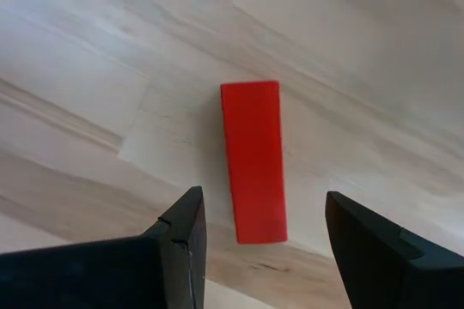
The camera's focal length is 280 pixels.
[INFO] true width of the red bar (cm): 2.4
[INFO] the red bar depth (cm): 11.3
